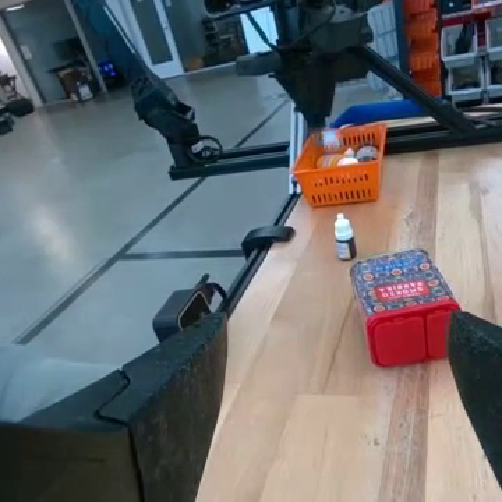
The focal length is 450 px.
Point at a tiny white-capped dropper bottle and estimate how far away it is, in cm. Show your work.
Pixel: (345, 237)
Endpoints: (342, 213), (347, 259)
Span in the image = √((347 - 342)² + (259 - 213)²) = 46 px
True span ≈ 4.7 cm
Depth = focal length · true span / span in the image = 450 · 4.7 / 46 = 46.0 cm
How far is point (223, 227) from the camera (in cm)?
258.7
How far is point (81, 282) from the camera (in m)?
2.373
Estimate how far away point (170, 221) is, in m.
2.855
